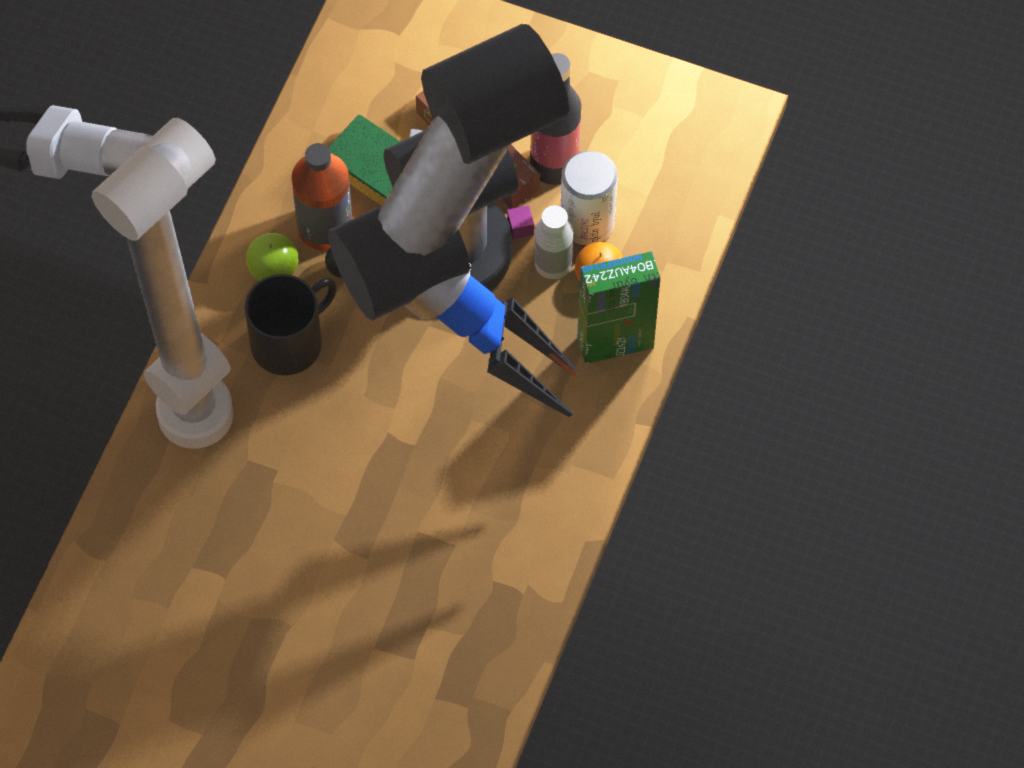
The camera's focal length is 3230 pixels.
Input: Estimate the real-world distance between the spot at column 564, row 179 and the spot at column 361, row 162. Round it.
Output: About 27 centimeters.
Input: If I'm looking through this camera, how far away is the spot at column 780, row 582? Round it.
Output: About 452 centimeters.
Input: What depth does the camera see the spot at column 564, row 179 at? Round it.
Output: About 381 centimeters.
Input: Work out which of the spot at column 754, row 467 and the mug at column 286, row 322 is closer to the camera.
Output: The mug at column 286, row 322.
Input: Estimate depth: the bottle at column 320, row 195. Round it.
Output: About 380 centimeters.
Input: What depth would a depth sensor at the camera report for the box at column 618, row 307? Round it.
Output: About 373 centimeters.
